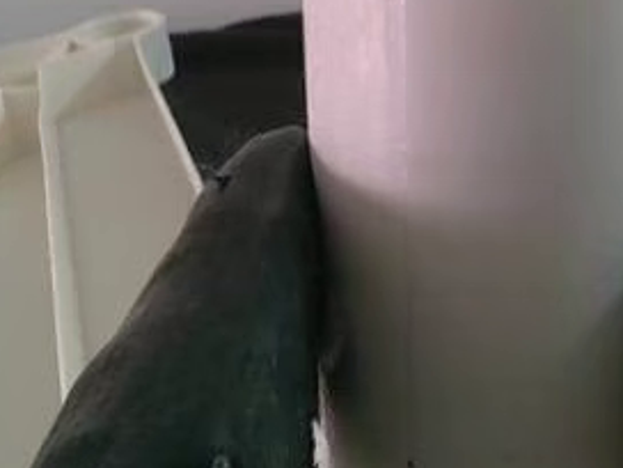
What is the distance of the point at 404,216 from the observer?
7.6 centimetres

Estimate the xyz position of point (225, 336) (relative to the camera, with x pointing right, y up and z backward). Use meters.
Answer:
(-0.006, -0.007, -0.066)

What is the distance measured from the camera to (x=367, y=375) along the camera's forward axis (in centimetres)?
8.4

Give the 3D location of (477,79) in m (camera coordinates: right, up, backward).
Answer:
(0.013, 0.012, -0.071)

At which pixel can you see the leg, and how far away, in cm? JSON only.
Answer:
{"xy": [479, 24], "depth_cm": 7.0}

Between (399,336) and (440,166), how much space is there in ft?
0.05

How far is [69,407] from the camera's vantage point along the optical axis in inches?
2.61

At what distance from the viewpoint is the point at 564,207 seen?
73 millimetres

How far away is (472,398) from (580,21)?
1.26 inches

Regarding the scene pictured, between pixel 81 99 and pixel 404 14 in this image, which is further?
pixel 81 99

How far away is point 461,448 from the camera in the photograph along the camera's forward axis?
0.264 feet

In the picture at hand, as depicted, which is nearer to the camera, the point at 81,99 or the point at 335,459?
the point at 335,459

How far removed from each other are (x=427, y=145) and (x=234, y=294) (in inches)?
0.75

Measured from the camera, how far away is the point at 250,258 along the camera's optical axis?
2.81 inches

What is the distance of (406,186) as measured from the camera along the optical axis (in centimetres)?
7.5

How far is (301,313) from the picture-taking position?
2.92 inches

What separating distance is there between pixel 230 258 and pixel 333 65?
19mm
